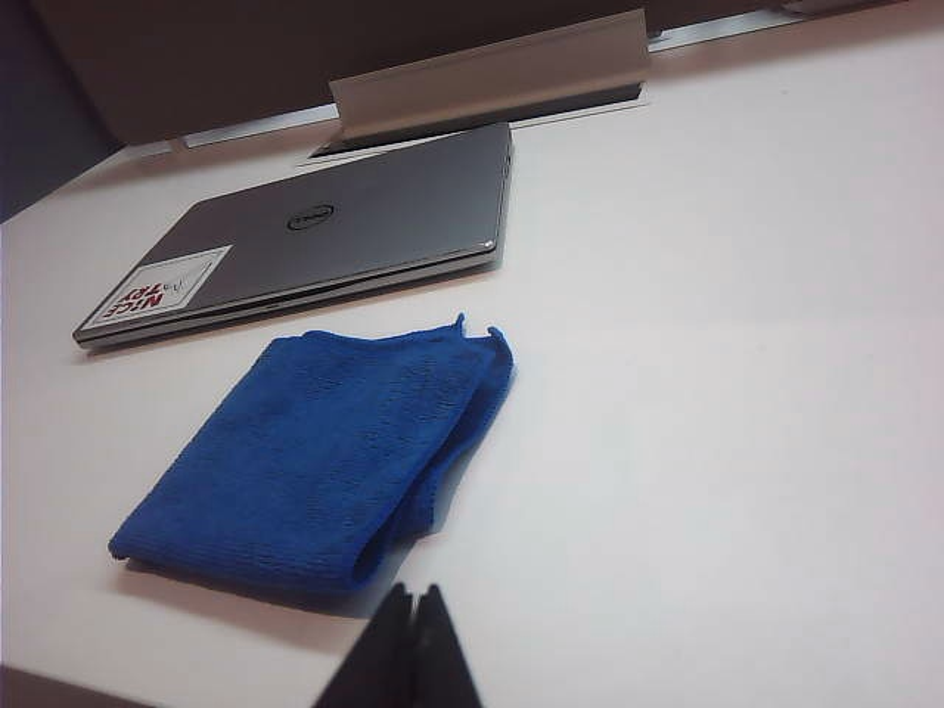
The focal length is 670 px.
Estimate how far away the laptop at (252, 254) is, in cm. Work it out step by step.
True span ≈ 32.4 cm
Opposite edges: (113, 290), (505, 190)
Span in the image = √((505 - 113)² + (290 - 190)²) = 405 px
Depth = focal length · true span / span in the image = 670 · 32.4 / 405 = 53.6 cm
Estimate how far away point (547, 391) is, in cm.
32.1
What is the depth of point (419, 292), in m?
0.44
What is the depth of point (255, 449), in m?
0.32
